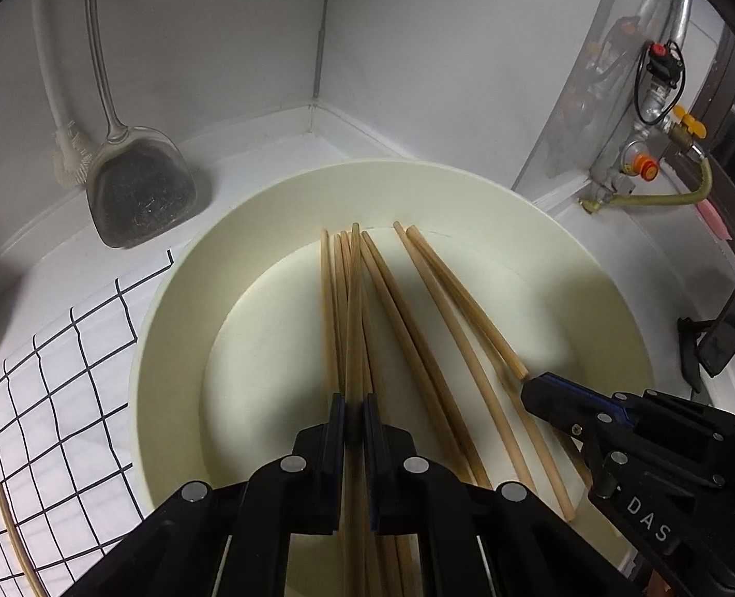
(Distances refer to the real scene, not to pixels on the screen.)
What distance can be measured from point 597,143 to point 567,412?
0.421 meters

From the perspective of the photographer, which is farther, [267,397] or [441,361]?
[441,361]

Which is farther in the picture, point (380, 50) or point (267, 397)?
point (380, 50)

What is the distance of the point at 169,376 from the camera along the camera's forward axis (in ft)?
0.391

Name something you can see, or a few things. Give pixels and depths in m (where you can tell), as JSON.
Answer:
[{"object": "metal spatula", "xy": [141, 183], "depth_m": 0.191}, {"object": "white brush", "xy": [69, 152]}, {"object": "checked cloth", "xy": [43, 391]}, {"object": "wide cream bowl", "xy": [172, 308], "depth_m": 0.125}]

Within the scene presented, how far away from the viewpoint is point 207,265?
14.7 centimetres

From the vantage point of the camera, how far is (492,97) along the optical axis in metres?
0.187

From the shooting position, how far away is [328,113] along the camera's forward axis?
323mm

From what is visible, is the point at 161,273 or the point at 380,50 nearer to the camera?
the point at 161,273

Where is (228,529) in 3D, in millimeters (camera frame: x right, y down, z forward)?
(-35, 57, 58)

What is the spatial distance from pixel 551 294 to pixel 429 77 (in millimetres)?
204

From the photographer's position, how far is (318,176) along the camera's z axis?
0.184 meters

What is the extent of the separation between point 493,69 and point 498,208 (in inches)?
4.30

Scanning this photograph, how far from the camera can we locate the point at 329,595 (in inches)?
4.02

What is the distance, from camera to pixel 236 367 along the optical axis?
0.534 ft

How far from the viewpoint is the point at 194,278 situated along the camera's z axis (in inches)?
5.49

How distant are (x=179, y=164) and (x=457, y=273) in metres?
0.238

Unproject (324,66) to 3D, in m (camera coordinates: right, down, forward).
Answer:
(-0.046, -0.273, 0.298)
